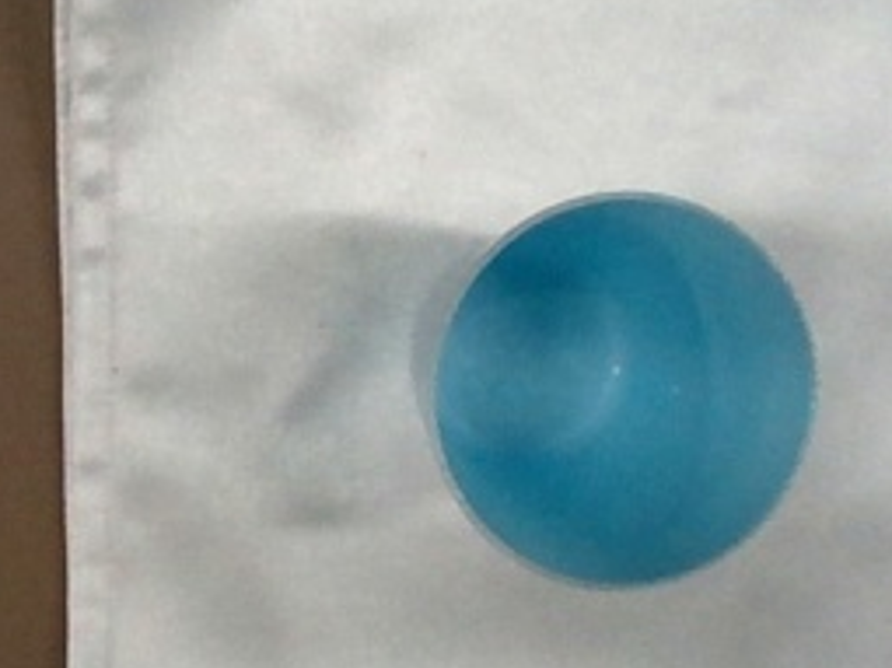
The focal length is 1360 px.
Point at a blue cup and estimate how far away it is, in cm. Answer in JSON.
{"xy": [624, 368], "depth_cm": 33.9}
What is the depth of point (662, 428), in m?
0.315
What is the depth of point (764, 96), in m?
0.343
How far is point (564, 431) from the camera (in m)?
0.341
